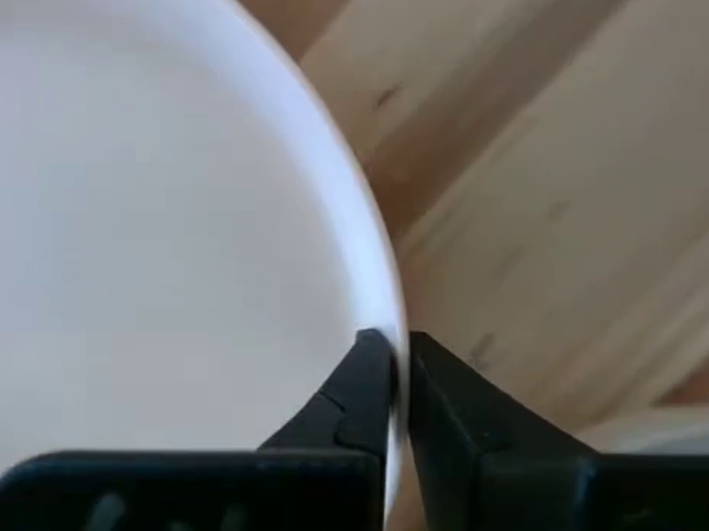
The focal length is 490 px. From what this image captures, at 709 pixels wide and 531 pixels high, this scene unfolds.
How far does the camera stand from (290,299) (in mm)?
117

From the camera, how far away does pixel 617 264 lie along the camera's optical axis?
0.128m

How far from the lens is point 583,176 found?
12.0 cm

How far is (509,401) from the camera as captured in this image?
7.3 centimetres

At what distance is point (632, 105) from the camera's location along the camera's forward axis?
0.117m

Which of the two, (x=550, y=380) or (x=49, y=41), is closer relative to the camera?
(x=49, y=41)

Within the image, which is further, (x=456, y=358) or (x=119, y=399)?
(x=119, y=399)

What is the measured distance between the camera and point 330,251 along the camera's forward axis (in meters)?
0.113

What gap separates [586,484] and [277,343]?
9.0 centimetres

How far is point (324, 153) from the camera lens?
0.103 meters

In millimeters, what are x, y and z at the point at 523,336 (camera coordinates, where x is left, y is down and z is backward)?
(-45, 19, -131)

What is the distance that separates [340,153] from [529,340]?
7.3 cm

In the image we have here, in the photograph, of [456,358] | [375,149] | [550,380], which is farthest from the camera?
[550,380]

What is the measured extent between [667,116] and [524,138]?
0.118 feet

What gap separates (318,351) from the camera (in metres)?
0.118

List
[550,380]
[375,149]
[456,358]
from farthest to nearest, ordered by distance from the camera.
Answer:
1. [550,380]
2. [375,149]
3. [456,358]

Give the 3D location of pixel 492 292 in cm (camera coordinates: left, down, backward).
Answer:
(-3.6, 0.7, -12.6)

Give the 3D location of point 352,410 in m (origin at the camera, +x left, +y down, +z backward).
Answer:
(0.000, 0.020, -0.068)

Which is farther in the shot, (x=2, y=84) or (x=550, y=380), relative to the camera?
(x=550, y=380)

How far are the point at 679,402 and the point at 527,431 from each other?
10.8cm

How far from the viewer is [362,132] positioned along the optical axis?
0.113 metres

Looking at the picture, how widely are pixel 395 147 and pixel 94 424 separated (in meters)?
0.101

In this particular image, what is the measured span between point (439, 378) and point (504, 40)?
0.255 ft
